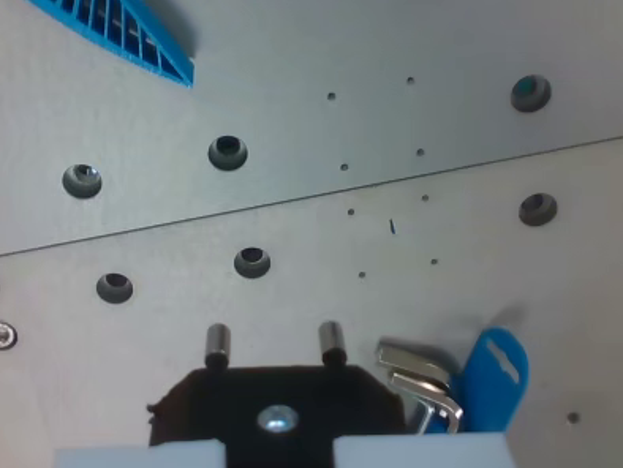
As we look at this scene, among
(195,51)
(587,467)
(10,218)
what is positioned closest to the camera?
(195,51)

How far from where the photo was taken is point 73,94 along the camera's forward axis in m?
0.42

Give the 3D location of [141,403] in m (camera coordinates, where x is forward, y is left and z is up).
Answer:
(0.512, 0.091, -0.091)

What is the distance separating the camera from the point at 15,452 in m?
0.52

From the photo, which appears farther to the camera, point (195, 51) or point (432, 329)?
point (432, 329)

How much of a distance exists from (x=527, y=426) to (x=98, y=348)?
0.772 feet

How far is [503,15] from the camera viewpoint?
42.2 centimetres

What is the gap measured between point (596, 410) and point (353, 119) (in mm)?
220

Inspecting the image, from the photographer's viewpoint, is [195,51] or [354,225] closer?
[195,51]

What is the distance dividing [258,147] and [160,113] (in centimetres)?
4.8

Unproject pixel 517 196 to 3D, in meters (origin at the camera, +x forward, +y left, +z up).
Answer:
(0.466, -0.099, 0.018)

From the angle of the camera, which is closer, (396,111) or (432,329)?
(396,111)

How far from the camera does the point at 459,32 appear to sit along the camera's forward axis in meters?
0.42

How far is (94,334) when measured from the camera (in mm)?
489

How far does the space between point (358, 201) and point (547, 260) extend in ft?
0.33

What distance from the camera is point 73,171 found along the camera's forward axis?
17.52 inches

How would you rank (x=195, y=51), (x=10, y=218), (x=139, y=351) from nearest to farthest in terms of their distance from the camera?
(x=195, y=51)
(x=10, y=218)
(x=139, y=351)

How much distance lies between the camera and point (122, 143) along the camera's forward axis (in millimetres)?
438

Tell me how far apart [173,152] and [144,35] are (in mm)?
70

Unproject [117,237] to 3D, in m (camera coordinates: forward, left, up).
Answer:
(0.462, 0.095, -0.002)

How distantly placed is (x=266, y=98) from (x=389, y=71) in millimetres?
57

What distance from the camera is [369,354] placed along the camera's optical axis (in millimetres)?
506

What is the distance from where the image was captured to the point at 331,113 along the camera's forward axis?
438mm
